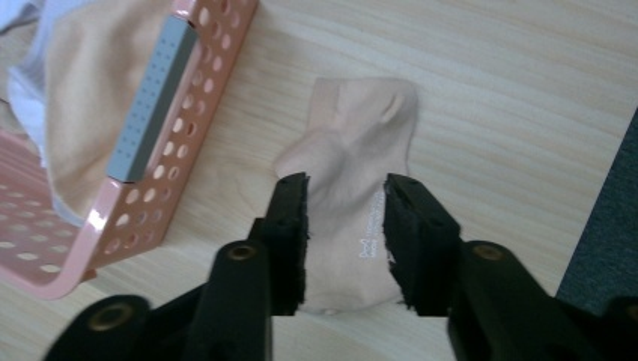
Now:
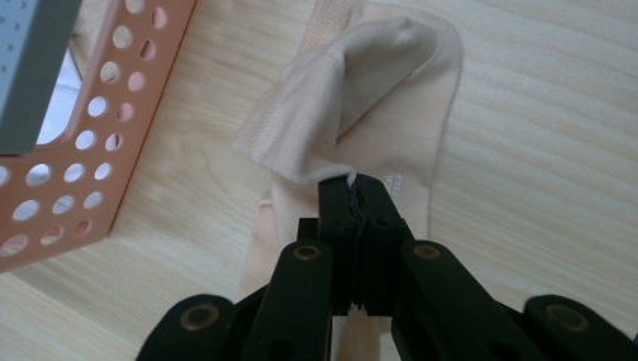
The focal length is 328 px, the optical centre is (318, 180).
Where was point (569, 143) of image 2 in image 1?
[497, 168]
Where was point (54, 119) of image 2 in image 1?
hidden
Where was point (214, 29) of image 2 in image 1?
[244, 90]
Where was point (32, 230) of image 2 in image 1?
[122, 236]
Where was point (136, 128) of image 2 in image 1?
[186, 163]
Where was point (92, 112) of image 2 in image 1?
[165, 152]
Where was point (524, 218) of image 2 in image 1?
[469, 221]
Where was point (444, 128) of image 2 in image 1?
[411, 159]
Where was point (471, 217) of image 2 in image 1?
hidden
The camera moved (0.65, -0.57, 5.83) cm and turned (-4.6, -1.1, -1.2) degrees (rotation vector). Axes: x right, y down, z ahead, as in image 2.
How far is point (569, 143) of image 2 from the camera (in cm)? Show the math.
Same point in image 1: (497, 168)
Lens distortion: small
Corrected for the turn = (497, 168) rotated by (4.6, 1.1, 1.2) degrees = (507, 145)
Parallax in x = 507 − 569 = -62 px
Pixels from centre = 507 − 318 = 189 px
Depth = (focal length × move right − pixels from centre × move ahead) ÷ parallax = (328 × 0.65 − 189 × 5.83) ÷ (-62) = (213.2 − 1101.87) ÷ (-62) = -888.67 ÷ (-62) = 14.3 cm
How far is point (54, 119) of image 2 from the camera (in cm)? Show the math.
Same point in image 1: hidden, so can't triangulate
Depth ≈ 17.1 cm
